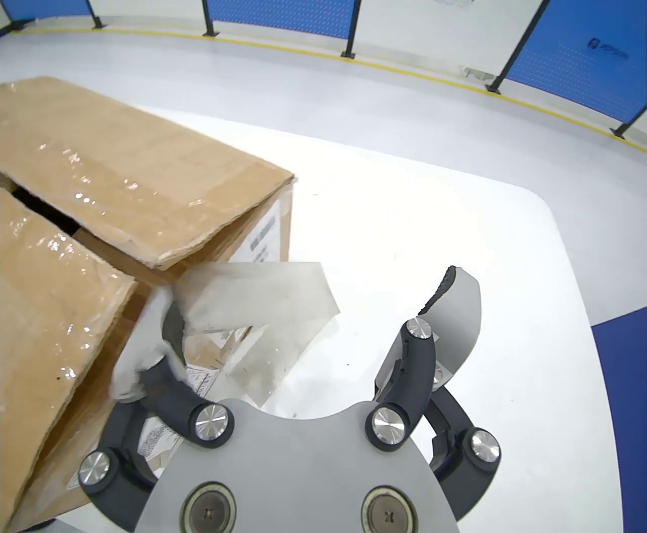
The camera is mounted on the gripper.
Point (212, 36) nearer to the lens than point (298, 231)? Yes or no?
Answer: No
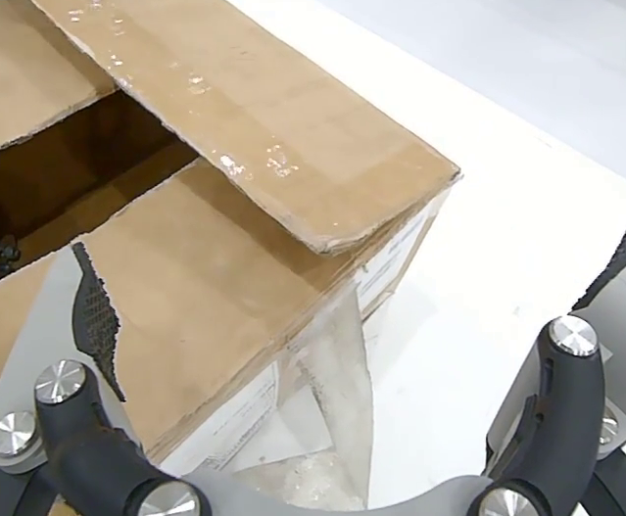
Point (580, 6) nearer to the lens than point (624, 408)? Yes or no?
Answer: No
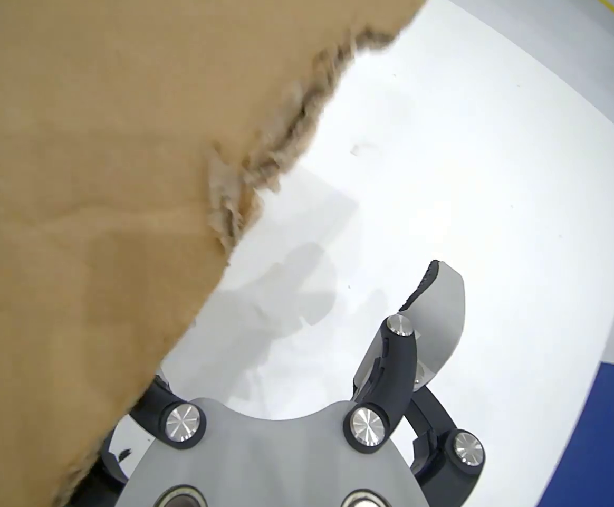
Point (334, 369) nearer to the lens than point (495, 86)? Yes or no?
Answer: Yes
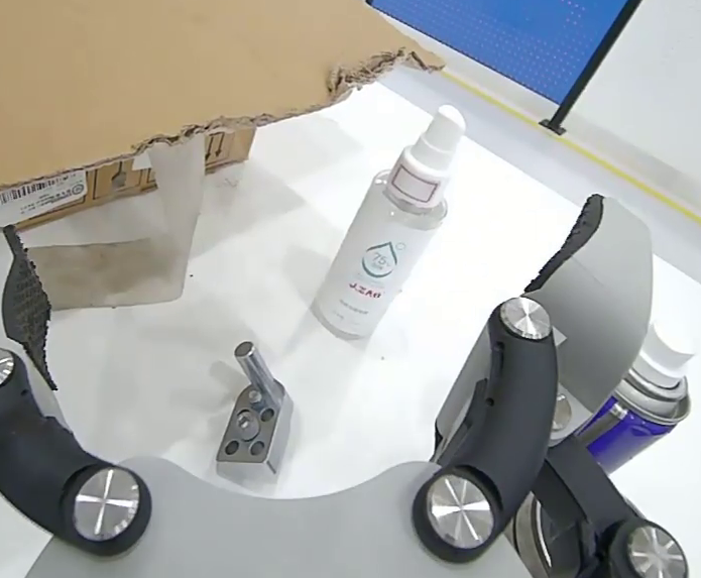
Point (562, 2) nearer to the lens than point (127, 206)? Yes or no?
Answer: No
